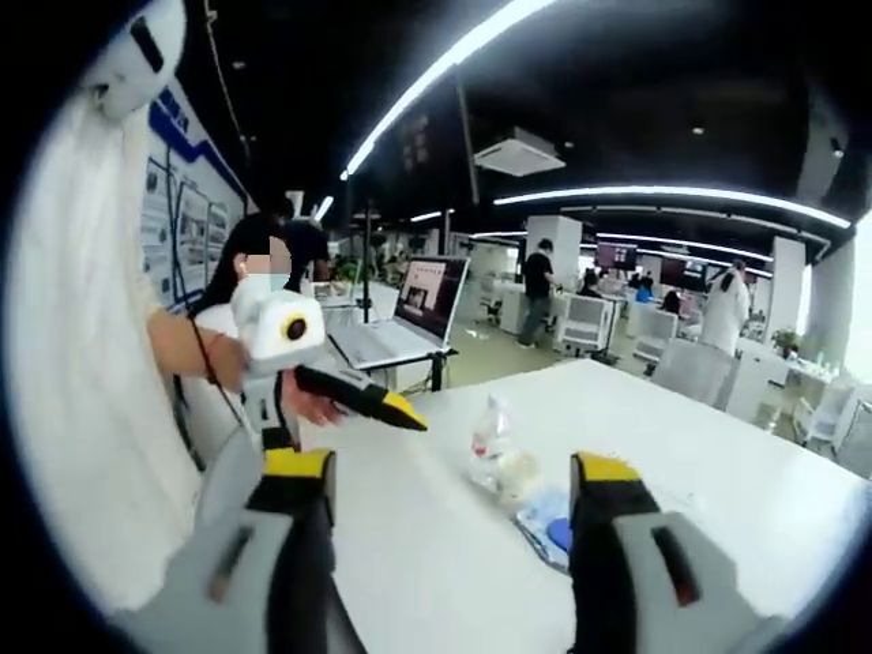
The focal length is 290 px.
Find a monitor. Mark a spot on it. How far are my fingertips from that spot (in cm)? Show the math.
Where the fingertips would meet: at (472, 448), depth ≈ 12.8 cm
Monitor: at (428, 299), depth ≈ 84.5 cm
Ahead = object depth − fingertip depth = 84.5 − 12.8 = 71.7 cm
Right of the fingertips ≈ -7.1 cm
Down from the fingertips ≈ -15.2 cm
Total distance = √(ahead² + right² + down²) = √(71.7² + (-7.1)² + (-15.2)²) = 73.6 cm
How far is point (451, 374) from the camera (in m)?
2.851
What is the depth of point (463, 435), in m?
0.625
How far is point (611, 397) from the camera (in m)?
0.824
